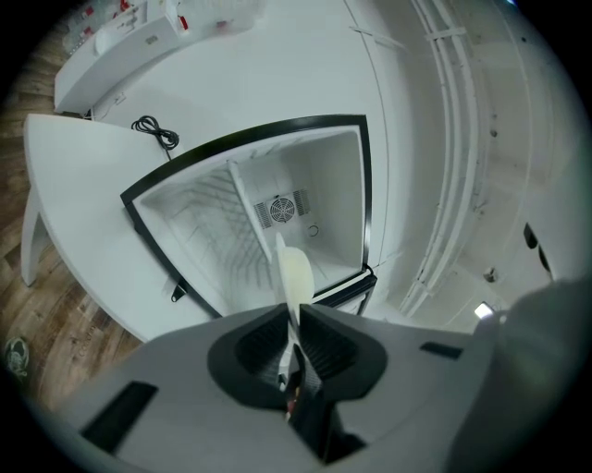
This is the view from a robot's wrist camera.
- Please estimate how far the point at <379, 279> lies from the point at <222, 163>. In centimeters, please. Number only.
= 228.5
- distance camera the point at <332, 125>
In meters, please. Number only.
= 0.194
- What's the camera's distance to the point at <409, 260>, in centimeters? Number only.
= 191.1
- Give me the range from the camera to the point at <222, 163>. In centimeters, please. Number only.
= 20.4
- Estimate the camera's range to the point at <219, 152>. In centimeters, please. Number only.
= 16.8
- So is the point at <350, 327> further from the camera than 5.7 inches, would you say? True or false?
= False.
